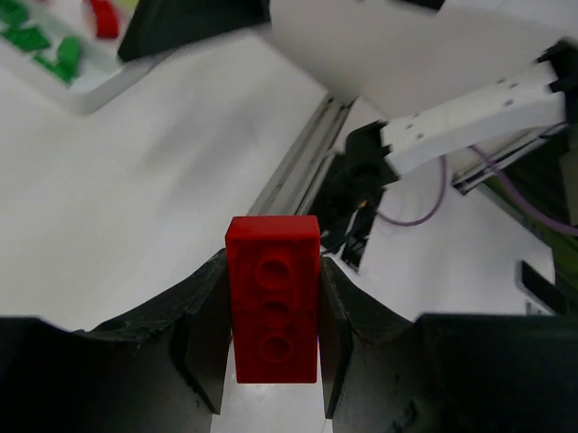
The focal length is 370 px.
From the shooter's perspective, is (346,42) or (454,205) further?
(454,205)

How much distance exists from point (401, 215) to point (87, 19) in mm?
599

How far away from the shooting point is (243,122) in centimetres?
60.7

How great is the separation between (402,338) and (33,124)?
1.740 feet

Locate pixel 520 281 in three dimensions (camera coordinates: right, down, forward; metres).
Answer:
(0.480, 0.134, 0.747)

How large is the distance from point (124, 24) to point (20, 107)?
0.714 ft

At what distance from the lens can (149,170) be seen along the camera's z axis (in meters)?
0.49

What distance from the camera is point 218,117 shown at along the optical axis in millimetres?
586

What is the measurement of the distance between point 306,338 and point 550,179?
385.6 cm

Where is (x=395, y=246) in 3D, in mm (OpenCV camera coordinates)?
(184, 53, 633)

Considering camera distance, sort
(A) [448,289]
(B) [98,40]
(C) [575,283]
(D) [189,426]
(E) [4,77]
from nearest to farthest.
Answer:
(D) [189,426] < (E) [4,77] < (B) [98,40] < (A) [448,289] < (C) [575,283]

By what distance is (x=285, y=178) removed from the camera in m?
0.61

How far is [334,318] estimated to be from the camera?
3.28 inches

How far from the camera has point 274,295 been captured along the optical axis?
130 millimetres

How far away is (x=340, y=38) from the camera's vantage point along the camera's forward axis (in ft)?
2.34

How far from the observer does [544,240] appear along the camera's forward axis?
2.965 ft

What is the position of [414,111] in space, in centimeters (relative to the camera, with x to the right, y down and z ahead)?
(26.1, -21.9, 75.8)

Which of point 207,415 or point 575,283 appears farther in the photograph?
point 575,283

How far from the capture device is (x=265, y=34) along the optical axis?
77.2 centimetres

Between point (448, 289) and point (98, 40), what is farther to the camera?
point (448, 289)

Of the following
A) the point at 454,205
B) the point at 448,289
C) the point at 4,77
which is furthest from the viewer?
the point at 454,205

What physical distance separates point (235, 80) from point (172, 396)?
646mm

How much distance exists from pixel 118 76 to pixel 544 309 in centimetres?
89.1
